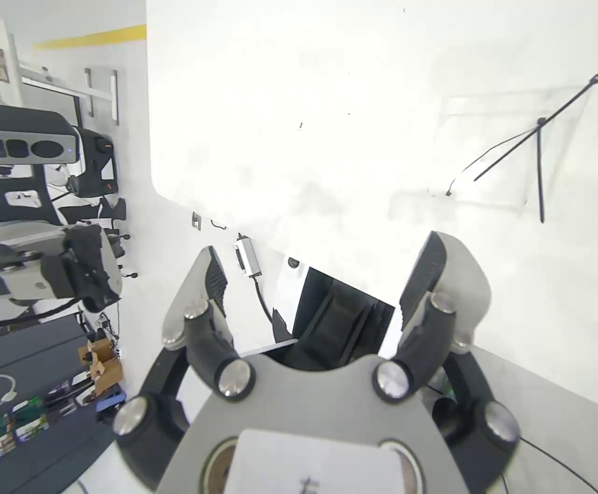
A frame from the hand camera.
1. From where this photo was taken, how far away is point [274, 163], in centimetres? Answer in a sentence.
The camera is separated from point [274, 163] by 35 centimeters.
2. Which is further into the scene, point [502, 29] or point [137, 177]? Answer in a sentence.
Comparing point [137, 177] and point [502, 29], the more distant object is point [137, 177].
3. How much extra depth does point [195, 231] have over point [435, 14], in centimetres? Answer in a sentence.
Seen from the camera, point [195, 231] lies further off than point [435, 14] by about 150 centimeters.
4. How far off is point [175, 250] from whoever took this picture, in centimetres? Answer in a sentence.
The camera sees point [175, 250] at a depth of 194 centimeters.
